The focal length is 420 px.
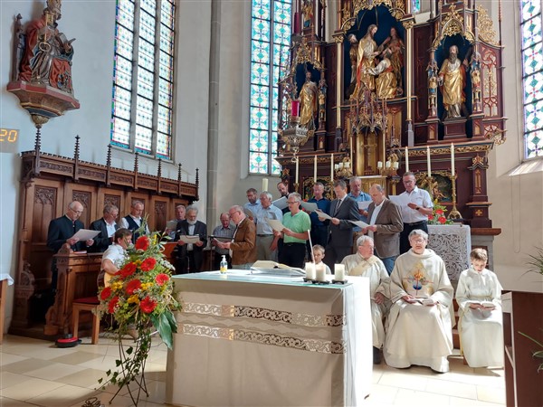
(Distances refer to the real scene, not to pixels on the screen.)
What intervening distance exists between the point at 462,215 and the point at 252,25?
896 cm

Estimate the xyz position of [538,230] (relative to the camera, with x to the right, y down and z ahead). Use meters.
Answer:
(5.96, 0.60, 9.28)

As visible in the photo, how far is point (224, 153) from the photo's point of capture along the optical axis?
1229 centimetres

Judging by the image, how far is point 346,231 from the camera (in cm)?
561

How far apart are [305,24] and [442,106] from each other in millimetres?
3908

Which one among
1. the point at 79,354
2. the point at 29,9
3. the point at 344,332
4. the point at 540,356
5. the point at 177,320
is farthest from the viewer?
the point at 29,9

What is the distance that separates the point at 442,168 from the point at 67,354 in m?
7.09

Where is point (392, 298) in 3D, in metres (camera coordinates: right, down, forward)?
(1.33, 1.05, 4.60)

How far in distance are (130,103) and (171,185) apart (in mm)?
2133

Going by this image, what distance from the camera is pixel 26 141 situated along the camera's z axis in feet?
21.0

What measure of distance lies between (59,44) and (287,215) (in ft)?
15.3

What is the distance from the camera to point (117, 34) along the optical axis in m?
9.16

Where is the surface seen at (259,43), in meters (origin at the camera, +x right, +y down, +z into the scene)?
(-0.39, -5.10, 13.29)

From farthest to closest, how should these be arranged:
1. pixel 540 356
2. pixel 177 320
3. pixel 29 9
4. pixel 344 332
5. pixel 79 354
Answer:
pixel 29 9 → pixel 79 354 → pixel 177 320 → pixel 344 332 → pixel 540 356

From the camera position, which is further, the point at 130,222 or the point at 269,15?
the point at 269,15

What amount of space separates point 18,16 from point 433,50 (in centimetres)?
762

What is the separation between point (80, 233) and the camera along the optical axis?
549cm

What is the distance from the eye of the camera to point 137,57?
9664mm

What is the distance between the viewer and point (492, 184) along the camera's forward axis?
33.9ft

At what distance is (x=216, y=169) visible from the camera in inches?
471

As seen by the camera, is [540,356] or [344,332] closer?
[540,356]

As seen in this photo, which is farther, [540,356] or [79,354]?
[79,354]

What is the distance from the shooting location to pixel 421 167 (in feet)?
27.6
